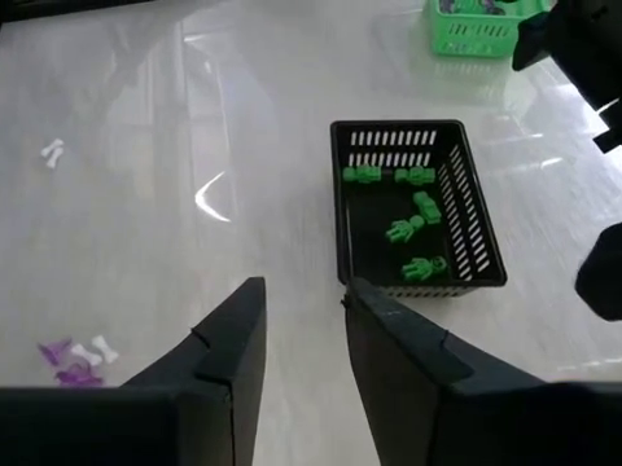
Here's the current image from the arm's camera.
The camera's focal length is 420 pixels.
Prompt: How far apart sideways are the gripper tips and the black basket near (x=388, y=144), and in what direction, in centimeters? Round it. Return JSON. Positive means right.
Response: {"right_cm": 9}

